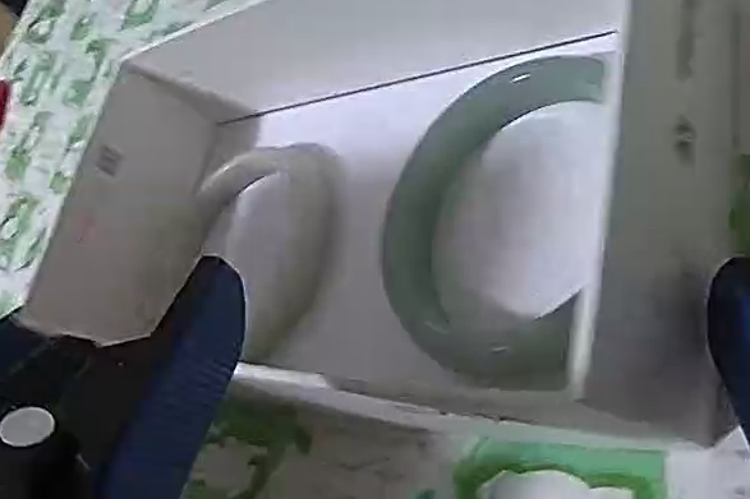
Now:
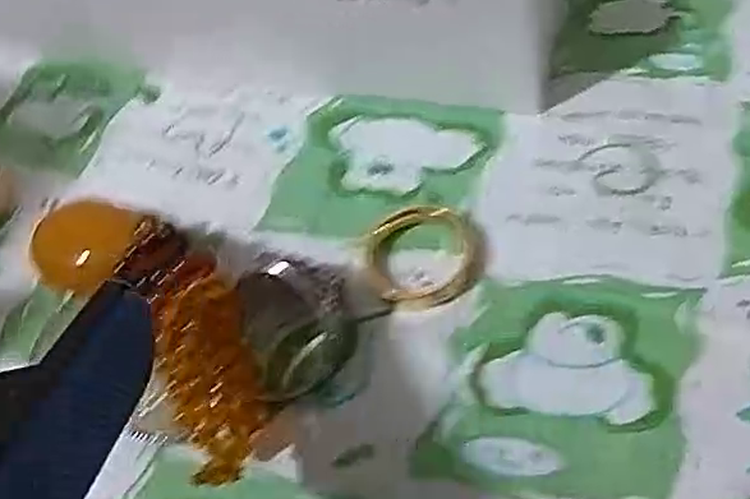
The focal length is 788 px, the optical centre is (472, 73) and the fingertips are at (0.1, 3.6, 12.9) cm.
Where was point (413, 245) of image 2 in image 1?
out of view
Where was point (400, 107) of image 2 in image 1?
[547, 456]
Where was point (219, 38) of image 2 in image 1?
[350, 379]
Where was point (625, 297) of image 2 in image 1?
out of view
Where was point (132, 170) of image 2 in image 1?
out of view
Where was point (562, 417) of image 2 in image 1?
out of view
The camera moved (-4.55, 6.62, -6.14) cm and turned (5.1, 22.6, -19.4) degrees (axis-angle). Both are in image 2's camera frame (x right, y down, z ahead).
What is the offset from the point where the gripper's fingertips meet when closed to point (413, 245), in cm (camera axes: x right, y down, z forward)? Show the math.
Same point in image 1: out of view, so can't triangulate
Depth by eye ≈ 15.3 cm
Right of the camera = (x - centre x) * depth / focal length = (413 - 472) * 15.3 / 788 = -1.1 cm
Down from the camera = (y - centre y) * depth / focal length = (245 - 73) * 15.3 / 788 = 3.3 cm
Offset = (right, down, depth) - fingertips = (-1.1, 3.3, 15.3) - (0.1, 3.6, 12.9) = (-1.2, -0.3, 2.4) cm
Would the fingertips close on that exact spot? no
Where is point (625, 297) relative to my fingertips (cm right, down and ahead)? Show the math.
Same point in image 1: out of view, so can't triangulate
Depth by eye ≈ 13.9 cm
Right of the camera ≈ 2.8 cm
Down from the camera ≈ 4.1 cm
Offset = (right, down, depth) - fingertips = (2.8, 4.1, 13.9) - (0.1, 3.6, 12.9) = (2.7, 0.5, 1.0) cm
Would the fingertips close on that exact spot? maybe
